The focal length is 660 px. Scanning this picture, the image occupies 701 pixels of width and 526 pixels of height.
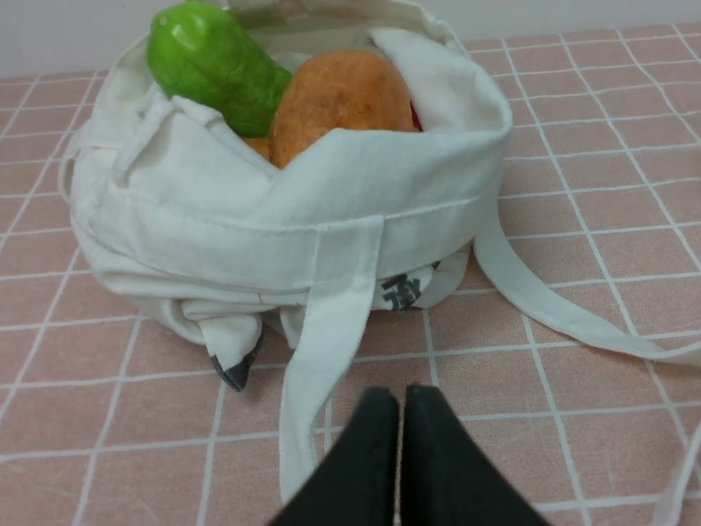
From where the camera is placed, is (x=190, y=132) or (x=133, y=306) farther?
(x=133, y=306)

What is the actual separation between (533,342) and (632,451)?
0.07m

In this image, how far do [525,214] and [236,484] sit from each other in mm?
220

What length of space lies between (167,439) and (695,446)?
0.21m

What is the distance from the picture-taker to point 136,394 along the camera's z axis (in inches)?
11.76

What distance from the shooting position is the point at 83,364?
0.31 metres

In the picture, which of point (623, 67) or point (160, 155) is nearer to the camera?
point (160, 155)

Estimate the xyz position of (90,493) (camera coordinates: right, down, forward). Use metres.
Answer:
(-0.101, 0.089, 0.262)

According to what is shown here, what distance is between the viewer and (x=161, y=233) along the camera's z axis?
22.0 cm

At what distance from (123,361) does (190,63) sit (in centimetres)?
14.0

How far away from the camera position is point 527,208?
0.38 metres

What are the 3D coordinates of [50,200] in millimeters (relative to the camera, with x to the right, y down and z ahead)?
(-185, -39, 423)

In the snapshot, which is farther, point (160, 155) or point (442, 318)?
point (442, 318)

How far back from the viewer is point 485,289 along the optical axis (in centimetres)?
33.8

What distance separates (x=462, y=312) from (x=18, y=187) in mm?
297

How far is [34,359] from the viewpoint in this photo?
0.32 meters

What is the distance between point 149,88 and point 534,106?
29.1cm

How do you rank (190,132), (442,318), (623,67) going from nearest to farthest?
1. (190,132)
2. (442,318)
3. (623,67)

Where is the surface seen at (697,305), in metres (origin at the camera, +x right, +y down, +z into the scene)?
(0.170, 0.021, 0.316)

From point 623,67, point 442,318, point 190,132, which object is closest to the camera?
point 190,132

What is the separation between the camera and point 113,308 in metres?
0.34

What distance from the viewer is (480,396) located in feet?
0.94

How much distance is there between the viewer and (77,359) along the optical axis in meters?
0.32
